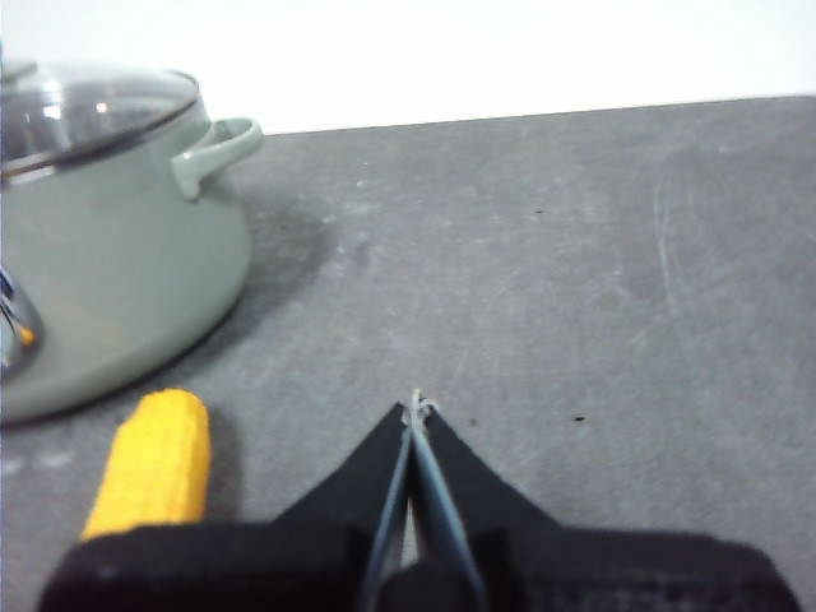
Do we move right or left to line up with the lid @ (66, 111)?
Left, no doubt.
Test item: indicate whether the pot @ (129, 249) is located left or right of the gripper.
The answer is left.
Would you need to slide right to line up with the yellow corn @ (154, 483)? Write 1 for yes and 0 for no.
0
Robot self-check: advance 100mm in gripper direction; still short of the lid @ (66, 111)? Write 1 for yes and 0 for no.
1
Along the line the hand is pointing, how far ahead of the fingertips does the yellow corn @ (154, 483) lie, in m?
Roughly 0.079m.
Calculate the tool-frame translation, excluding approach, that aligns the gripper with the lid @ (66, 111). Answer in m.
The gripper should go 0.242m to the left and 0.052m up.
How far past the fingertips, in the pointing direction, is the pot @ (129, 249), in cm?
The pot @ (129, 249) is 17.0cm ahead.
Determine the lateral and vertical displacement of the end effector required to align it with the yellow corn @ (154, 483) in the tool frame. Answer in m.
Shift 0.107m to the left and 0.082m down.
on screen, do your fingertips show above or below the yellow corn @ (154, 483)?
The fingertips appear above the yellow corn @ (154, 483) in the shot.
